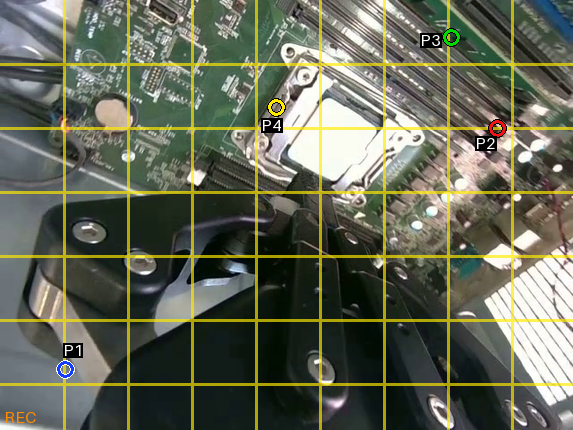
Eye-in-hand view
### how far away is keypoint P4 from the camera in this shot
Maybe 19.8 cm.

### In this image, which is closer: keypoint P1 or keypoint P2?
Keypoint P1 is nearer.

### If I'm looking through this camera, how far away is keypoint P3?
It's 17.3 cm away.

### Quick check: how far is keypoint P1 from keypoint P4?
roughly 15.6 cm

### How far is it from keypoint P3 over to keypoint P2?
Best guess: 6.7 cm.

